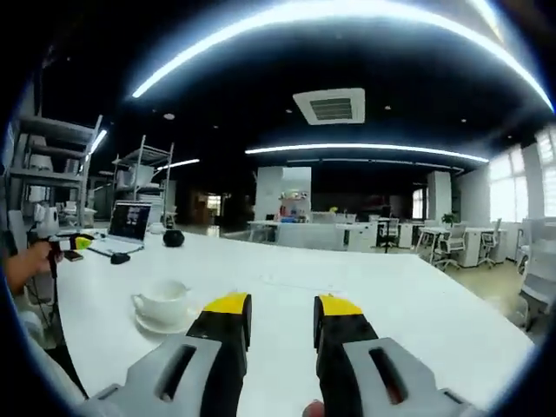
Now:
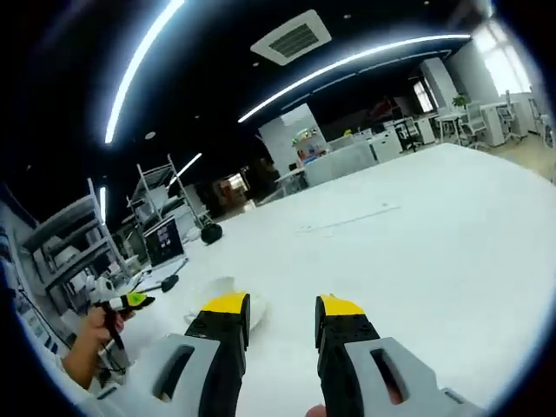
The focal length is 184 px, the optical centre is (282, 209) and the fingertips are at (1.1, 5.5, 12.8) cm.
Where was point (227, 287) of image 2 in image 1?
[179, 294]
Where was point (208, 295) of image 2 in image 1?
[161, 290]
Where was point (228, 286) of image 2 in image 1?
[180, 292]
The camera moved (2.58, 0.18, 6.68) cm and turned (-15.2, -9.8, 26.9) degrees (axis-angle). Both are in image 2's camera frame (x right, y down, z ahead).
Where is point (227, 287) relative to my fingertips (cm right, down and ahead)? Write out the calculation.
Same point in image 1: (179, 294)
Lens distortion: too large to triangulate
Estimated depth: about 29.0 cm
Right of the camera: about -9.6 cm
Down from the camera: about 13.7 cm
From the fingertips = (right, down, depth) - fingertips = (-9.6, 13.7, 29.0) - (1.1, 5.5, 12.8) = (-10.7, 8.2, 16.2) cm
Would closing now pinch that exact spot? no
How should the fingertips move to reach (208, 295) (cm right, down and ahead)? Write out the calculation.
Same point in image 1: (161, 290)
Lens distortion: too large to triangulate
Estimated depth: about 28.6 cm
Right of the camera: about -13.2 cm
Down from the camera: about 15.6 cm
From the fingertips = (right, down, depth) - fingertips = (-13.2, 15.6, 28.6) - (1.1, 5.5, 12.8) = (-14.3, 10.1, 15.8) cm
Would closing now pinch that exact spot? no
